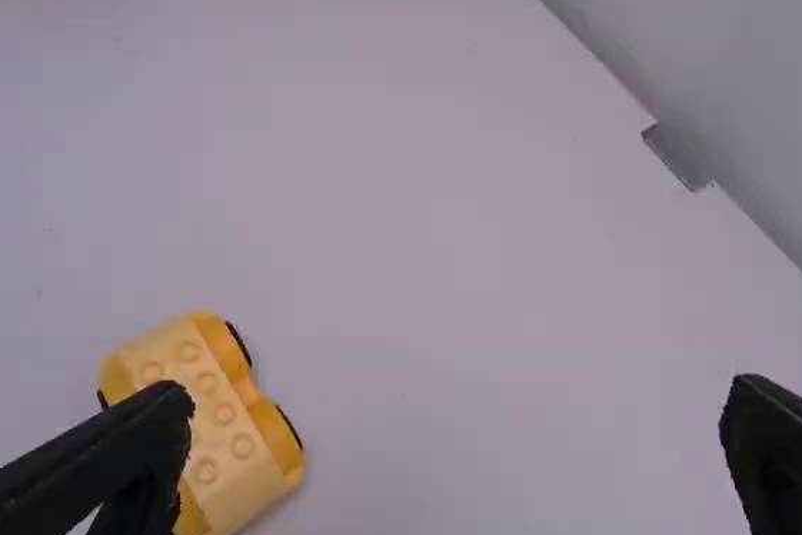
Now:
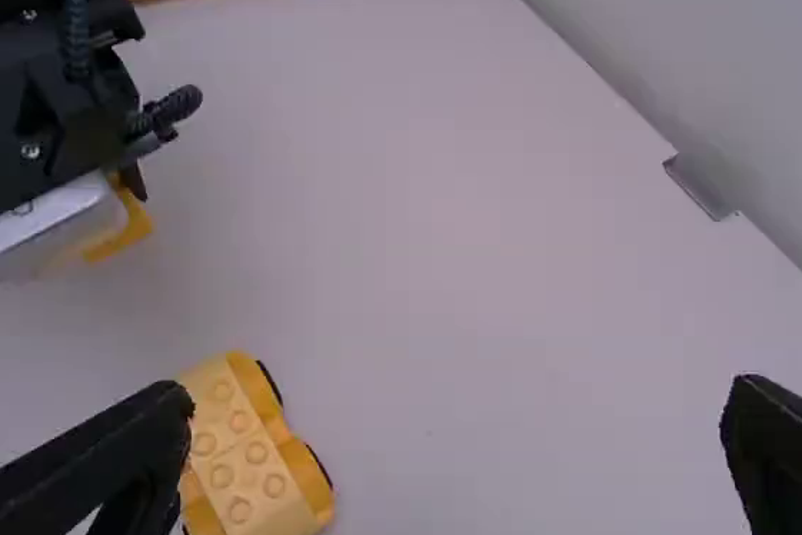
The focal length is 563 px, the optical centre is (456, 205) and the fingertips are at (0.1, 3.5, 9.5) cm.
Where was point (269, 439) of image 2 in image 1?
[237, 400]
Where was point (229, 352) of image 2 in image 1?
[196, 313]
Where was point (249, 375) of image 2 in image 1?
[218, 337]
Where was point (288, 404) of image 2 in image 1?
[259, 368]
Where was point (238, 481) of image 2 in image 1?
[205, 441]
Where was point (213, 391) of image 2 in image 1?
[180, 351]
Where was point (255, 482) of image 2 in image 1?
[223, 442]
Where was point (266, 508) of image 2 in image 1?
[234, 468]
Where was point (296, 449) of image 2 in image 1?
[265, 410]
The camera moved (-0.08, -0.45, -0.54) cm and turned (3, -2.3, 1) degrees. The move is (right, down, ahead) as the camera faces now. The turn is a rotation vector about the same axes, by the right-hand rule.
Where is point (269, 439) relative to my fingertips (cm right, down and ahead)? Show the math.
Match in image 1: (237, 400)
Lens distortion: small
With the camera's turn undone = (237, 400) rotated by (-3, 2.3, -1) degrees = (262, 434)
Shift in x = 262 - 269 = -7 px, too small to triangulate
Depth ≈ 24.7 cm
Right of the camera ≈ -8.3 cm
Down from the camera ≈ 10.4 cm
From the fingertips = (right, down, depth) - fingertips = (-8.3, 10.4, 24.7) - (0.1, 3.5, 9.5) = (-8.4, 6.9, 15.2) cm
Between the fingers? no
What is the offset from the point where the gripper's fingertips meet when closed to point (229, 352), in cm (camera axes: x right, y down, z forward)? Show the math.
Match in image 1: (196, 313)
Lens distortion: small
With the camera's turn undone = (196, 313) rotated by (-3, 2.3, -1) degrees = (222, 346)
Shift in x = 222 - 229 = -7 px, too small to triangulate
Depth ≈ 27.5 cm
Right of the camera = (x - centre x) × depth / focal length = (229 - 456) × 27.5 / 563 = -11.1 cm
Down from the camera = (y - centre y) × depth / focal length = (352 - 205) × 27.5 / 563 = 7.2 cm
From the fingertips = (right, down, depth) - fingertips = (-11.1, 7.2, 27.5) - (0.1, 3.5, 9.5) = (-11.2, 3.7, 18.0) cm
Between the fingers? no
